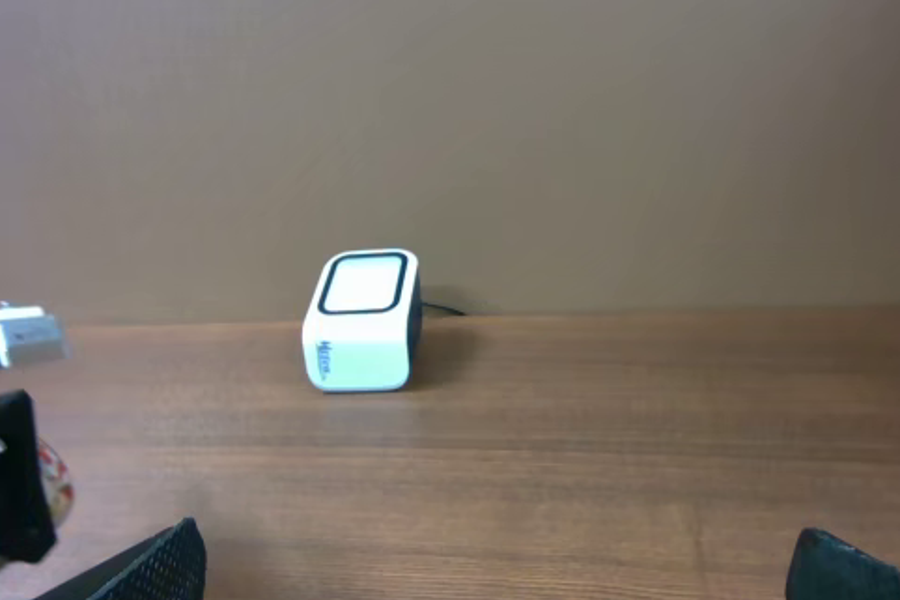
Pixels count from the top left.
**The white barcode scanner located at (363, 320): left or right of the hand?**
left

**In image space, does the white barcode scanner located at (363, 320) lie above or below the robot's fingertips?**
above

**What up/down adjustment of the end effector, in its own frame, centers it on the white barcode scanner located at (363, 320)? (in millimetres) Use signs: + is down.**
126

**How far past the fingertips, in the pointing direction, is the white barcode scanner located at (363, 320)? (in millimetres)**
386

